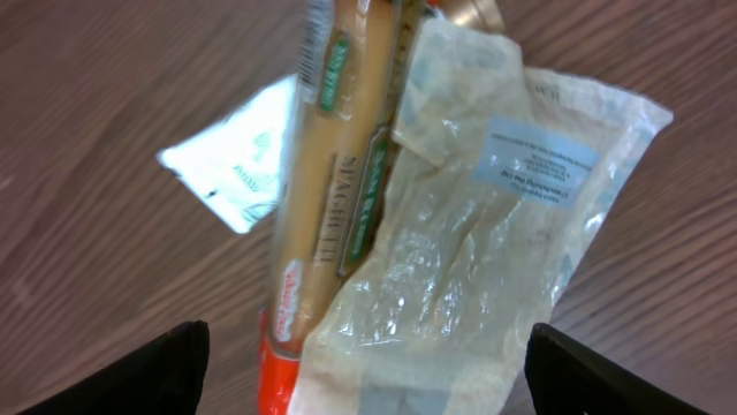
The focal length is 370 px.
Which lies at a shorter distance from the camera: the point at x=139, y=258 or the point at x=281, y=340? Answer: point at x=281, y=340
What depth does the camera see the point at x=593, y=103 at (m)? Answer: 0.193
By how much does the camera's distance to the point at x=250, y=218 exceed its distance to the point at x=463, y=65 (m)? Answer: 0.085
